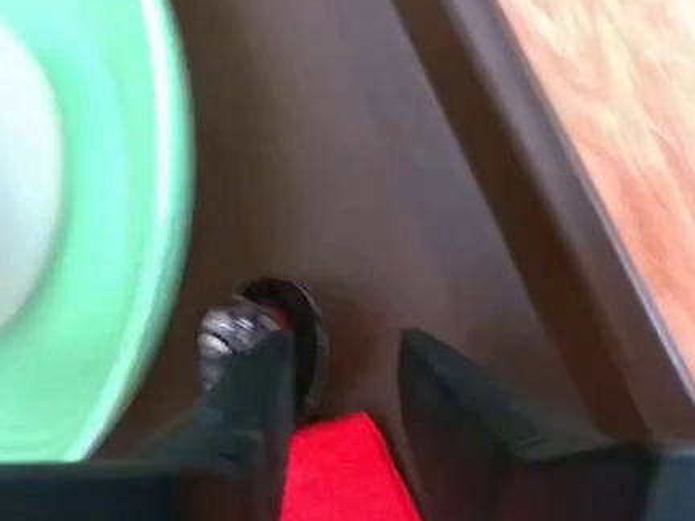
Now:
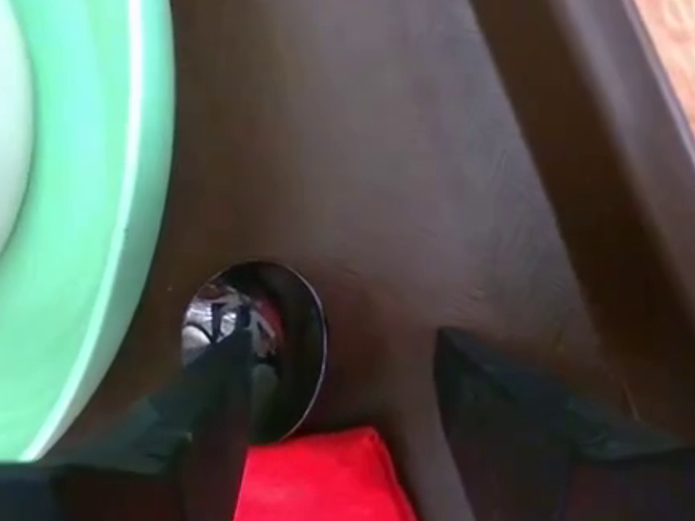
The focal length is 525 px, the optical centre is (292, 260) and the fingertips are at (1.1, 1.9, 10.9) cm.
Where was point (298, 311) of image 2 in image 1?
[302, 316]
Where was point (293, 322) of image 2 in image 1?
[298, 325]
